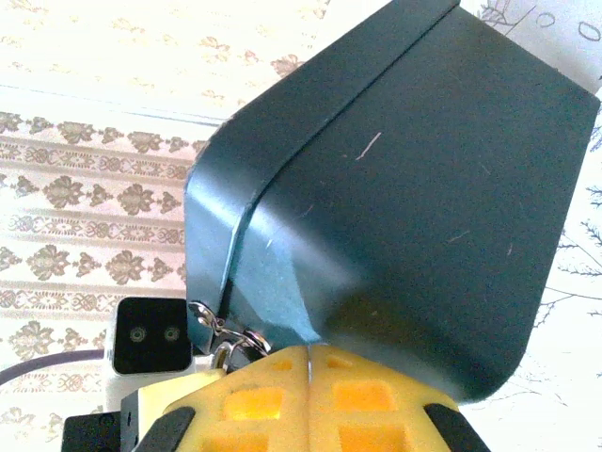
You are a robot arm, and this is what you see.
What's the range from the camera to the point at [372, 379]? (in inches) 2.9 in
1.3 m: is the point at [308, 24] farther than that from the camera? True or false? false
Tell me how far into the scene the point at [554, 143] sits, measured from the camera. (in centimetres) 10.7 cm
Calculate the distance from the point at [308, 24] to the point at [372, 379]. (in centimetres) 59.3 cm
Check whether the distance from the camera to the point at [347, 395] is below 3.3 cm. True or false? false
